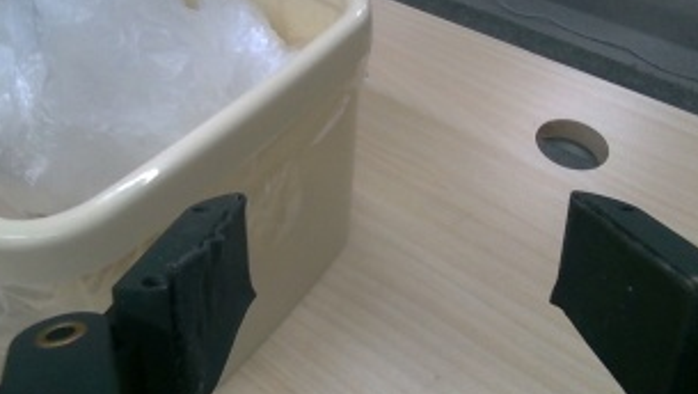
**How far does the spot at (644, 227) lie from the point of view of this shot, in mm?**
80 mm

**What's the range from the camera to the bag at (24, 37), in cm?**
15.6 cm

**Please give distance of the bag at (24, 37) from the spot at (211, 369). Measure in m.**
0.136 m

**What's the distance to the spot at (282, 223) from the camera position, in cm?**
20.0 cm

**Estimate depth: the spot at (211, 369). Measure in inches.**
3.1 in

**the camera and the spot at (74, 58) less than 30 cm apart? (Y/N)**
Y

